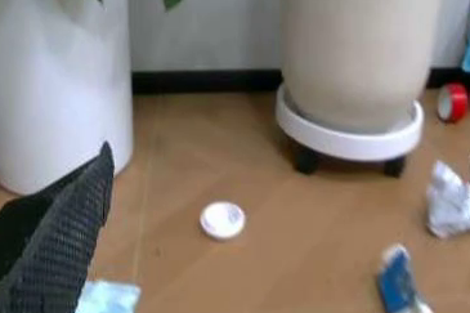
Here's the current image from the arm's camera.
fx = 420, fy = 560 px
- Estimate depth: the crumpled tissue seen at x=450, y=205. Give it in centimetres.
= 90.6
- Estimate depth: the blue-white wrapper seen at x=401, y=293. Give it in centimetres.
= 74.3
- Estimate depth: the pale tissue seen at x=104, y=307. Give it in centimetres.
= 74.8
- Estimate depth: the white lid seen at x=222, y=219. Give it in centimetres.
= 92.2
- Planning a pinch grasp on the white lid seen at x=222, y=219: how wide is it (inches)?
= 4.0
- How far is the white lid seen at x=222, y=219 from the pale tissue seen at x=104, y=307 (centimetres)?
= 28.5
